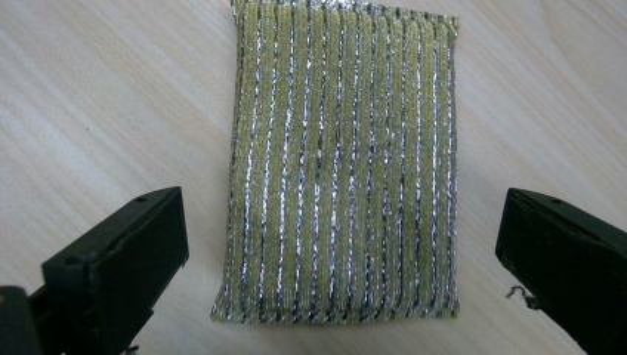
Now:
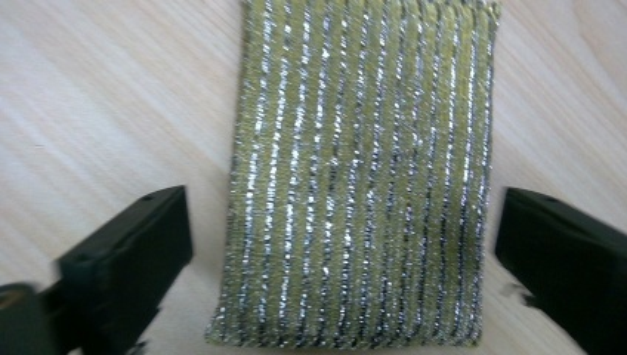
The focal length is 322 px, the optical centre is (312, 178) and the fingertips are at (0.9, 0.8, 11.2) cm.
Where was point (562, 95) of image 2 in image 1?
[538, 90]
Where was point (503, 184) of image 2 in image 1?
[469, 169]
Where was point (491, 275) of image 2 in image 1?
[463, 247]
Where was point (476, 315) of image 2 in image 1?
[451, 286]
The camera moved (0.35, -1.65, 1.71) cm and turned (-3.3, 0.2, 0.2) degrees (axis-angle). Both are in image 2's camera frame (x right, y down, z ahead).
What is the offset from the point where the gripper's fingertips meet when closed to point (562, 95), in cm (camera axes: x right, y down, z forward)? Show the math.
Same point in image 1: (538, 90)
Lens distortion: small
With the camera's turn undone = (538, 90) rotated by (3.3, -0.2, -0.2) degrees = (540, 69)
Disparity in y = 69 - 95 = -26 px
Pixels from centre = 69 - 178 = -109 px
Depth = (focal length * move down - pixels from centre * move ahead) / disparity = (322 * (-1.65) - (-109) * 1.71) / (-26) = (-531.3 - (-186.39)) / (-26) = -344.91 / (-26) = 13.3 cm
Right of the camera ~ 10.5 cm
Down from the camera ~ -3.5 cm
From the fingertips = (right, down, depth) - fingertips = (10.5, -3.5, 13.3) - (0.9, 0.8, 11.2) = (9.6, -4.3, 2.1) cm
Between the fingers? no
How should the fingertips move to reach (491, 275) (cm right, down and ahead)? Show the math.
Same point in image 1: (463, 247)
Lens distortion: small
With the camera's turn undone = (463, 247) rotated by (3.3, -0.2, -0.2) degrees = (460, 227)
Disparity in y = 227 - 275 = -48 px
Pixels from centre = 227 - 178 = 49 px
Depth = (focal length * move down - pixels from centre * move ahead) / disparity = (322 * (-1.65) - 49 * 1.71) / (-48) = (-531.3 - 83.79) / (-48) = -615.09 / (-48) = 12.8 cm
Right of the camera = (x - centre x) * depth / focal length = (491 - 312) * 12.8 / 322 = 7.1 cm
Down from the camera = (y - centre y) * depth / focal length = (275 - 178) * 12.8 / 322 = 3.9 cm
From the fingertips = (right, down, depth) - fingertips = (7.1, 3.9, 12.8) - (0.9, 0.8, 11.2) = (6.2, 3.1, 1.6) cm
Between the fingers? no
